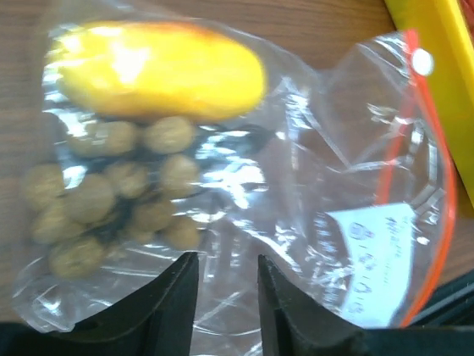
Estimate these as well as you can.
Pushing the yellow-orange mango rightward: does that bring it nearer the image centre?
yes

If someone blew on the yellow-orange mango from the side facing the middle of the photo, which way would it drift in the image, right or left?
left

